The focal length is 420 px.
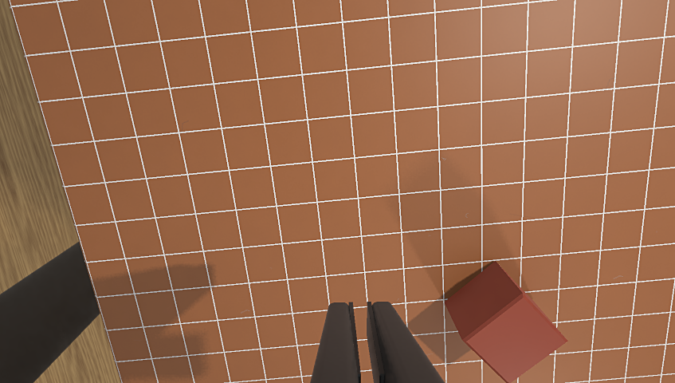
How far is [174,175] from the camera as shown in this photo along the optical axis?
0.185 metres

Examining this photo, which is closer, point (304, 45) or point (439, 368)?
point (304, 45)

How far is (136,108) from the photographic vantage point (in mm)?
176

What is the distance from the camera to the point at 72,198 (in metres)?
0.187

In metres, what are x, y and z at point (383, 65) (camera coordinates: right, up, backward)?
(0.019, 0.052, -0.172)

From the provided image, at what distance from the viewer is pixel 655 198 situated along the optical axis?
189mm

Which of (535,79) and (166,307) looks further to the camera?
(166,307)

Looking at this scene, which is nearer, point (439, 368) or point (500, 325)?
point (500, 325)

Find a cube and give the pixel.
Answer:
[503,323]

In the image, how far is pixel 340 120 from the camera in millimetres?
178

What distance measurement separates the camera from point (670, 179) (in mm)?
187

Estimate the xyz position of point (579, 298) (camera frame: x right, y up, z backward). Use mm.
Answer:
(119, -52, -203)

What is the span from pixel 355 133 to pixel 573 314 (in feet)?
0.464

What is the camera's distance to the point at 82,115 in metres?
0.177

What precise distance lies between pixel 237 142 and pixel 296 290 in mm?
76

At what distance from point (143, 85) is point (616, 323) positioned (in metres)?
0.249

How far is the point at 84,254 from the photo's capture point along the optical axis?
7.68 inches

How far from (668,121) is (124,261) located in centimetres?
25.2
